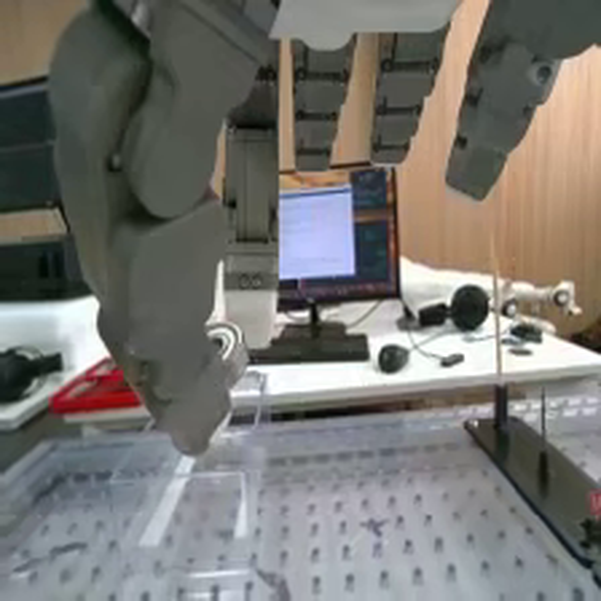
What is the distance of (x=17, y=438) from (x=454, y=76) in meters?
2.722

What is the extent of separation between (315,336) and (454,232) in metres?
1.850

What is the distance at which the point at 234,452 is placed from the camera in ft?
1.393

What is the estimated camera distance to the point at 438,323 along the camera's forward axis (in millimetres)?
1095

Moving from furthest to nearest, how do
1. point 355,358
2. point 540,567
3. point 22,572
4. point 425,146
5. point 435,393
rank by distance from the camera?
point 425,146
point 355,358
point 435,393
point 22,572
point 540,567

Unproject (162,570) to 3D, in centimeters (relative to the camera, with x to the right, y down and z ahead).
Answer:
(-11.0, 15.9, 28.3)

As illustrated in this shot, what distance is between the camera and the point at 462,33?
246.8 cm

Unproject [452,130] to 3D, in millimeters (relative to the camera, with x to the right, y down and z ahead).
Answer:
(1008, -870, 2497)

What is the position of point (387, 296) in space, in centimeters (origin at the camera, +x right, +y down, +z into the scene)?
(24.7, -0.6, 109.0)

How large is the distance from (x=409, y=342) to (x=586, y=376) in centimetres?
39.2

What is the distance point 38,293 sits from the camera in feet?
3.461

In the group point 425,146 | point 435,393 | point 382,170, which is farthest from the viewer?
point 425,146

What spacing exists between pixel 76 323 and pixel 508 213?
2647mm

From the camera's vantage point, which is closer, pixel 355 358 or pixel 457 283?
pixel 355 358

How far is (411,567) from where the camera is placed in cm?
26.8

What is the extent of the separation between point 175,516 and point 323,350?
0.645 meters

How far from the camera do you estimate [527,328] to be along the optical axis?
3.238ft

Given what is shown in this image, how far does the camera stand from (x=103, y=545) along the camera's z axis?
313 millimetres

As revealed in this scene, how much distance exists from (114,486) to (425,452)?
30.4cm

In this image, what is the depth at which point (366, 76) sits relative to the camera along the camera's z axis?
2651 mm

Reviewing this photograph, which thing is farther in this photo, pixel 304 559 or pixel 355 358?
pixel 355 358

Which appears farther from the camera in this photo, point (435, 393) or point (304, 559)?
point (435, 393)

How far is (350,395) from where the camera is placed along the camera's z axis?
2.513ft
